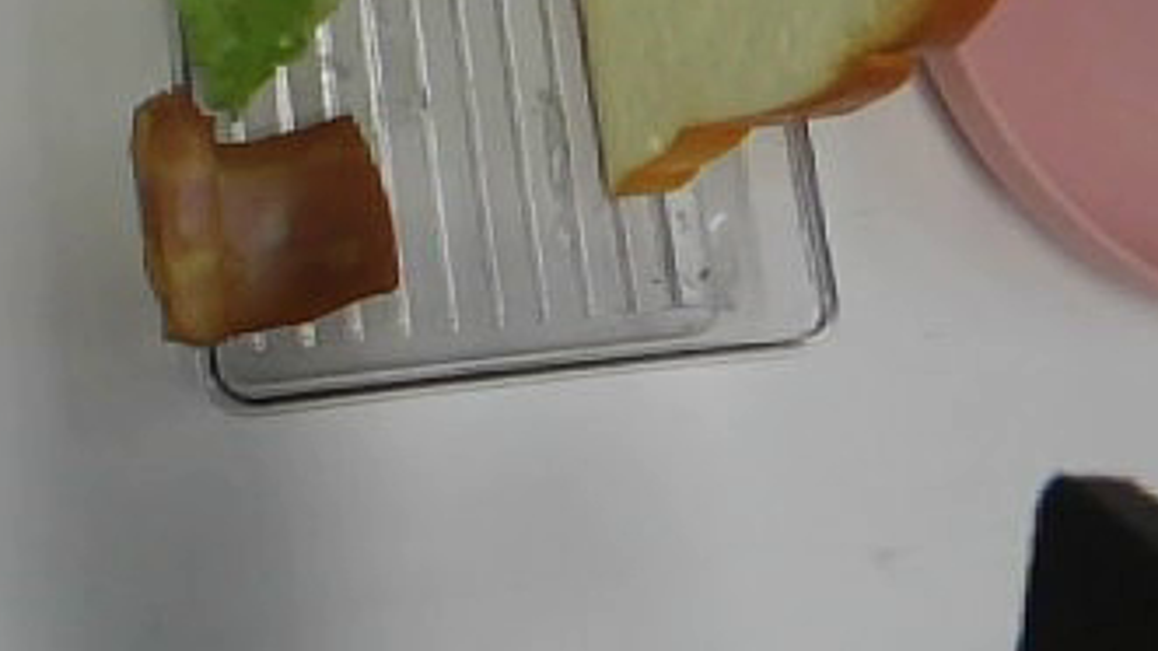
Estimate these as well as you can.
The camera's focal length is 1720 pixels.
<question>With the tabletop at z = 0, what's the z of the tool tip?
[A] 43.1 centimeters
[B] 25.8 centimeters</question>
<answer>B</answer>
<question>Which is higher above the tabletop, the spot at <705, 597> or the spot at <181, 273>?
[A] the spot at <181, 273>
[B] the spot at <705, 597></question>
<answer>A</answer>
